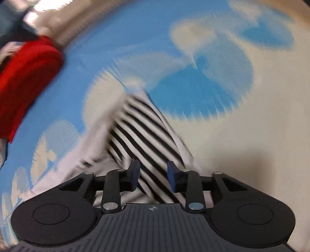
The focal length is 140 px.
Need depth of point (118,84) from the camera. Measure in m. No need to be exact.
0.35 m.
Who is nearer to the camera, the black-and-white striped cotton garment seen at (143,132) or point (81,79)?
The black-and-white striped cotton garment seen at (143,132).
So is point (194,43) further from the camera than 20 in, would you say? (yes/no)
No.
